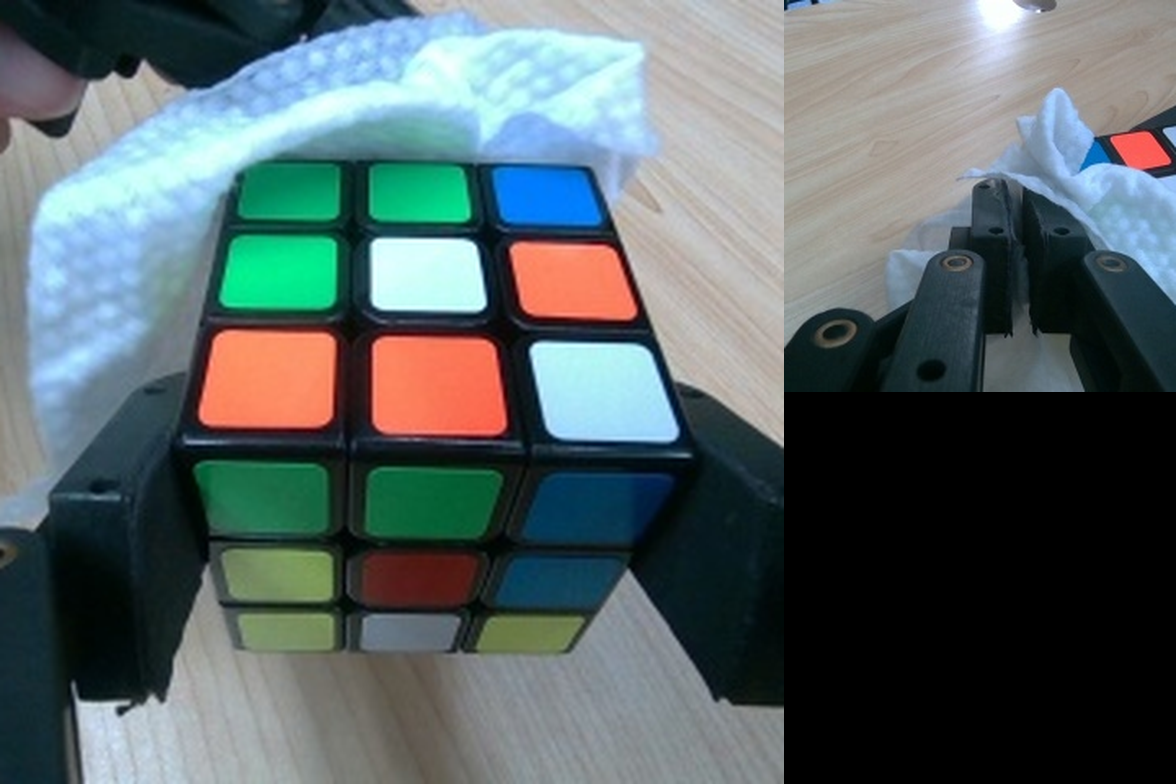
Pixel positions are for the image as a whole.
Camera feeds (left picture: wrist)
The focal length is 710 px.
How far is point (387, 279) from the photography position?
0.082 metres

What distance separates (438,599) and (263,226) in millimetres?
51

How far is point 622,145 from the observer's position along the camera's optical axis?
0.316ft

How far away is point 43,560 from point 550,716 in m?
0.133

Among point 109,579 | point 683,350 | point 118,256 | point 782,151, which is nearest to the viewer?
point 109,579

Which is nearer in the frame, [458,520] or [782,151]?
[458,520]

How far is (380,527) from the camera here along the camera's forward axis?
76 millimetres

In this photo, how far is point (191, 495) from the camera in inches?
2.83

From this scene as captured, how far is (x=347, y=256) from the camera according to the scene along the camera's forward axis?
0.084 metres

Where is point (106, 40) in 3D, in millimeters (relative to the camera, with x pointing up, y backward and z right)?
(49, -96, -40)

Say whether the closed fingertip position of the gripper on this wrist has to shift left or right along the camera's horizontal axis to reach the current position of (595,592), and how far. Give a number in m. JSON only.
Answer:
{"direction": "right", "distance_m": 0.024}

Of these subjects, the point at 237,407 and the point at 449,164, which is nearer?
the point at 237,407

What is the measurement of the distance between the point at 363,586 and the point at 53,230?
6.8cm

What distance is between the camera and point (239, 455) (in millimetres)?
67

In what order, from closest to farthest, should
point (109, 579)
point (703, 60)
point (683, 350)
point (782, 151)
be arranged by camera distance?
point (109, 579), point (683, 350), point (782, 151), point (703, 60)

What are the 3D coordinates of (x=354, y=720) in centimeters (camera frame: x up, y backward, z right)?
(-7.3, -15.7, -0.9)

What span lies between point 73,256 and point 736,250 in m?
0.225

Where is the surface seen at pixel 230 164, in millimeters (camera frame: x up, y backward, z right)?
(34, -106, -25)

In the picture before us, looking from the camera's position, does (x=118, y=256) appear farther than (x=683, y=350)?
No

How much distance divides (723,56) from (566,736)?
0.306 meters

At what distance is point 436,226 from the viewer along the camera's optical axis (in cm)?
8.8

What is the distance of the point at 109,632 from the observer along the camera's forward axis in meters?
0.062

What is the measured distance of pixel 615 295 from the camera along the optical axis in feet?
0.270

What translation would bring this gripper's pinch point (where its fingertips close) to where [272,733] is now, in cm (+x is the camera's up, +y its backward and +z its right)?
(-6.9, -4.2, -2.7)

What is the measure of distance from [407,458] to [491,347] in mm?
16

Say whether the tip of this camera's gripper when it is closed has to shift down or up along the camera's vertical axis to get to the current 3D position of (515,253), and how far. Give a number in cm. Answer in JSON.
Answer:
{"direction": "up", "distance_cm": 2.3}

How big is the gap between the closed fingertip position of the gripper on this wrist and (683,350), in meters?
0.143
